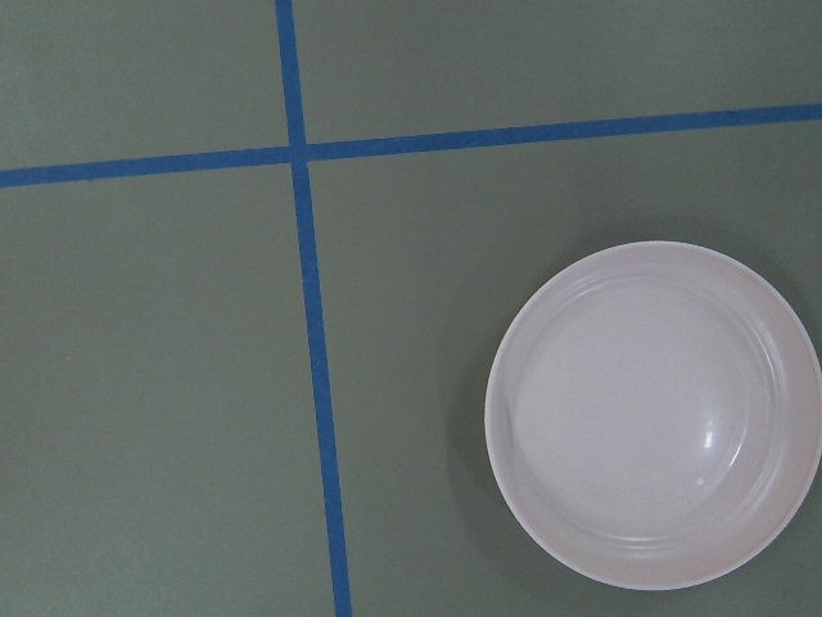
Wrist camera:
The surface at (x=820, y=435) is 1.9 cm above the table.
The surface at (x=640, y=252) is 2.2 cm above the table.
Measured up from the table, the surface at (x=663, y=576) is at 2.1 cm.
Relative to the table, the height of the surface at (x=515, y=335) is 2.3 cm.
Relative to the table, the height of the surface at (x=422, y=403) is 0.0 cm.
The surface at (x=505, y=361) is 1.9 cm above the table.
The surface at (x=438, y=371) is 0.0 cm above the table.
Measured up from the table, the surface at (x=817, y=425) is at 1.7 cm.
